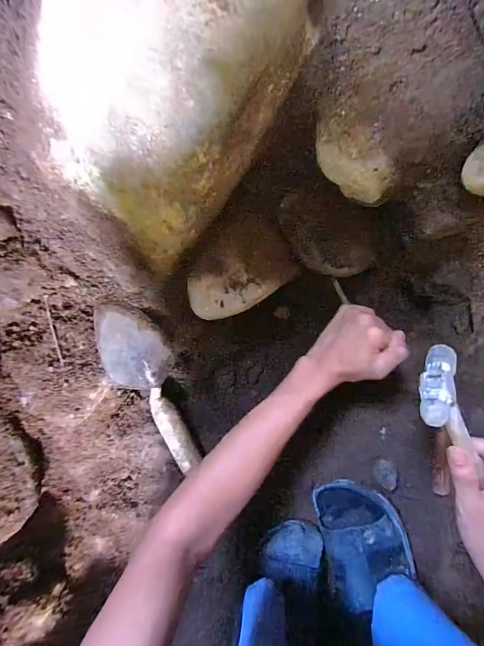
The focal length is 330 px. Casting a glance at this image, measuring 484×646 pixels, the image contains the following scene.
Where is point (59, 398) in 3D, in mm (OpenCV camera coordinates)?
(-222, 93, 434)

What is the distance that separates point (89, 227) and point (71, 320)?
12.2 cm

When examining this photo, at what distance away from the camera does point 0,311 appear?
1.370ft

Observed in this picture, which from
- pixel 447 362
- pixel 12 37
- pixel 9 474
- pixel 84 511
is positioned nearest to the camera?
pixel 447 362

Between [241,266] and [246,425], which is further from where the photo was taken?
[241,266]

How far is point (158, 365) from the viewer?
1.548ft

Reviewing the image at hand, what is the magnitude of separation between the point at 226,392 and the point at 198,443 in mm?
87

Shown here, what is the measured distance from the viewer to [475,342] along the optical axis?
437mm

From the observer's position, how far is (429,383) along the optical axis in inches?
10.37

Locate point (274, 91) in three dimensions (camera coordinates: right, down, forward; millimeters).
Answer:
(34, -228, 311)

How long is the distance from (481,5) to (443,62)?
53mm

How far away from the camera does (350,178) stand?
1.150 ft

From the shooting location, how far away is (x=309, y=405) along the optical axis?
1.239ft

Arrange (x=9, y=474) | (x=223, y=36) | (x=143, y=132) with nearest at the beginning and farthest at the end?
(x=223, y=36) → (x=143, y=132) → (x=9, y=474)

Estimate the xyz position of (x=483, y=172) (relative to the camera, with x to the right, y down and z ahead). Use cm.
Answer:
(24.1, -14.9, 29.8)

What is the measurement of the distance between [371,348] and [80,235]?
15.30 inches

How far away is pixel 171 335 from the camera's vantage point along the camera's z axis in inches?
19.43

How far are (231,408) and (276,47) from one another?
47.2cm

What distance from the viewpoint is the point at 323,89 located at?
34.5 centimetres

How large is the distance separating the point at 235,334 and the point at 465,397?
364 millimetres

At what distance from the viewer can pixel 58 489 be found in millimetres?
507

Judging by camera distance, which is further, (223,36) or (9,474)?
(9,474)

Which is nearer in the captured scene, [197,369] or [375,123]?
[375,123]
